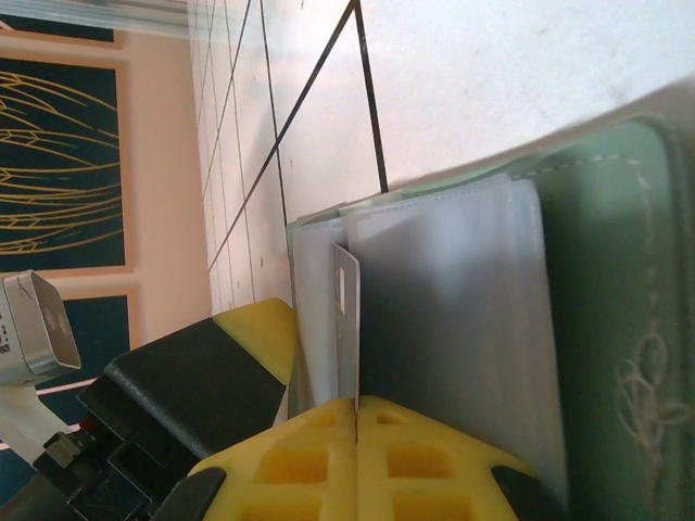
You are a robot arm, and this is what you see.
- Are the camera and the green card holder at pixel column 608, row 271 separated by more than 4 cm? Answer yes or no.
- Yes.
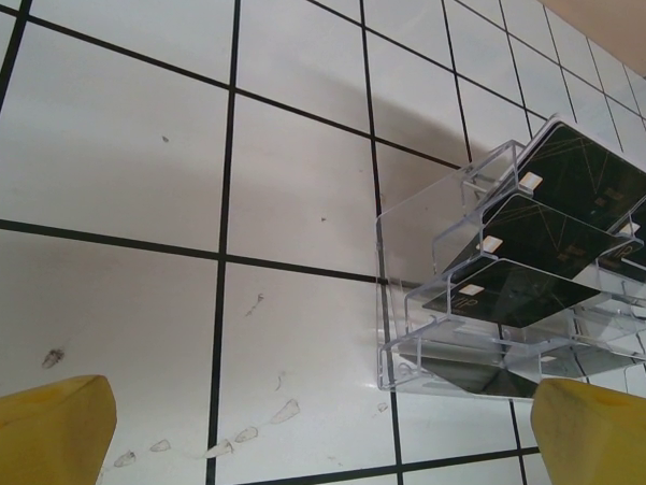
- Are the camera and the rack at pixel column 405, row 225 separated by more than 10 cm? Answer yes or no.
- Yes.
